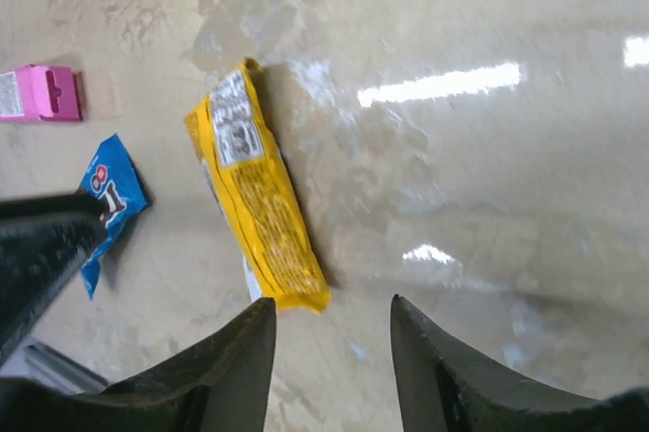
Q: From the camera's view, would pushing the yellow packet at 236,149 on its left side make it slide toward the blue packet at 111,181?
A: no
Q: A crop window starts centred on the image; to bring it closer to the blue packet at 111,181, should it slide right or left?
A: left
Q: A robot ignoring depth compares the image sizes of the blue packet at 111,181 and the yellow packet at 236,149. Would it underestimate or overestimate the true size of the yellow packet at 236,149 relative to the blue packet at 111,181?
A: overestimate
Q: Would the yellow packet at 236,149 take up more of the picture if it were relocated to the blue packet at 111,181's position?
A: no
